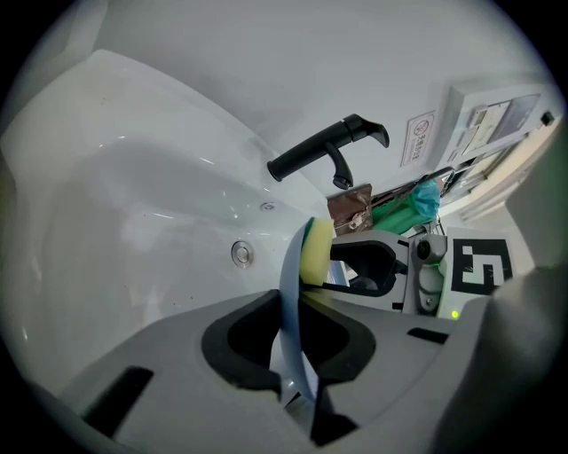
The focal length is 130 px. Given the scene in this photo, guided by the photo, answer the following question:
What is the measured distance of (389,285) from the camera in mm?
103

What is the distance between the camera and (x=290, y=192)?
11.51 inches

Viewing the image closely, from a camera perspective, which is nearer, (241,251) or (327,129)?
(327,129)

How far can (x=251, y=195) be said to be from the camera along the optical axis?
21.7 centimetres

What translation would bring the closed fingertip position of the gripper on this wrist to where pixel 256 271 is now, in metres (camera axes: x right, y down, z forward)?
(-0.071, 0.053, 0.186)

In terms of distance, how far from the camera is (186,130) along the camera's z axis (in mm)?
117

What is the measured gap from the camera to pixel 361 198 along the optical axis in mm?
539

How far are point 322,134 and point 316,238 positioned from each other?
0.578 feet

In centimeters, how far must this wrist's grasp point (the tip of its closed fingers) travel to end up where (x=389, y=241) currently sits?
11.9

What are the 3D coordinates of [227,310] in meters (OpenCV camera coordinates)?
(-0.032, 0.048, 0.065)

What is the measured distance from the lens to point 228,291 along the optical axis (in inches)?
8.77

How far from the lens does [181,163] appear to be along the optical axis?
12.2 centimetres

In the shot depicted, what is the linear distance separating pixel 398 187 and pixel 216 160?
76.7 centimetres

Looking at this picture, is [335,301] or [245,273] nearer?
[335,301]

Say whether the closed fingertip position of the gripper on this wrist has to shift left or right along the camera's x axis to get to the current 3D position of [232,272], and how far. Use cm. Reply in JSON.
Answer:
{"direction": "left", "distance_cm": 10.9}

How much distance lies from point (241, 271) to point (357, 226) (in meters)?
0.561

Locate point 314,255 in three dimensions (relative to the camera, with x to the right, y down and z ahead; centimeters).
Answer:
(2.5, 2.4, 10.6)

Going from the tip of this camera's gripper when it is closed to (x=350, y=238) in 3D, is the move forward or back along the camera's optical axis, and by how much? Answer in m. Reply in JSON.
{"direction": "forward", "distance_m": 0.048}

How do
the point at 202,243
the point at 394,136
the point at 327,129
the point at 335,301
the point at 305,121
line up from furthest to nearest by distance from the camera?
the point at 394,136
the point at 305,121
the point at 202,243
the point at 327,129
the point at 335,301

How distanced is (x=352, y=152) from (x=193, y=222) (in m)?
0.443

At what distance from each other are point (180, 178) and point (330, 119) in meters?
0.311

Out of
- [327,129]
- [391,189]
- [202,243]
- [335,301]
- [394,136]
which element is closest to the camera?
[335,301]

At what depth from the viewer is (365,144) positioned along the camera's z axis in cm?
32.4

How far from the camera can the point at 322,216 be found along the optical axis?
446mm

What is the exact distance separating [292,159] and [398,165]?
0.514m

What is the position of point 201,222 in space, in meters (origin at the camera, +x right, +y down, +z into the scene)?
(-0.146, -0.007, 0.214)

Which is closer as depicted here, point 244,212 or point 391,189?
point 244,212
